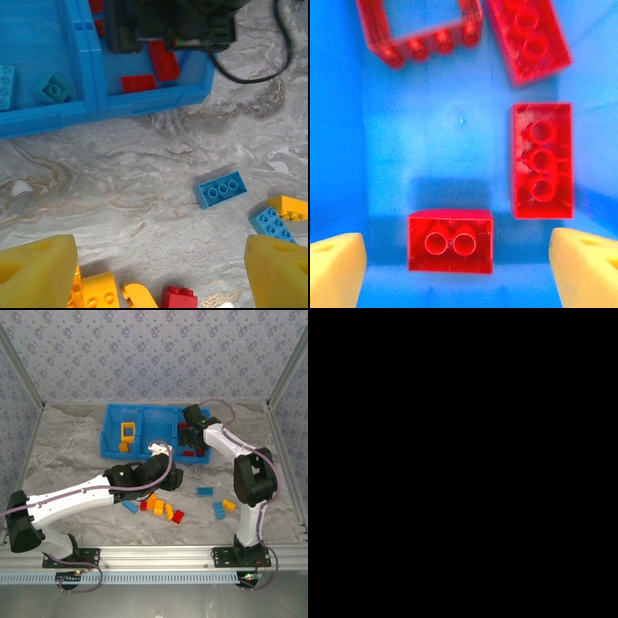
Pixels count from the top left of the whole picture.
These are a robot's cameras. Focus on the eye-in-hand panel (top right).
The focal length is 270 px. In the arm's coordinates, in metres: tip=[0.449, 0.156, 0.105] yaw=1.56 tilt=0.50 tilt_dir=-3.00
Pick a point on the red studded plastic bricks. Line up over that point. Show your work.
Red studded plastic bricks: pixel (541, 161)
Where the gripper would land: (467, 201)
Offset right in the picture ≈ 0.044 m
Offset up in the picture ≈ 0.025 m
Picture right, in the arm's axes = (cos(yaw), sin(yaw)) = (cos(1.56), sin(1.56)) = (0.011, 1.000)
Picture up, in the arm's axes = (-sin(yaw), cos(yaw)) = (-1.000, 0.011)
Move = offset right * picture right + offset up * picture up = 0.044 * (0.011, 1.000) + 0.025 * (-1.000, 0.011) = (-0.025, 0.044) m
Target = tip + move = (0.449, 0.156) + (-0.025, 0.044) = (0.424, 0.200) m
Distance to move = sqrt((-0.025)^2 + 0.044^2) = 0.051 m
Lined up before the move (within 0.02 m)? 0.051 >= 0.02, so no
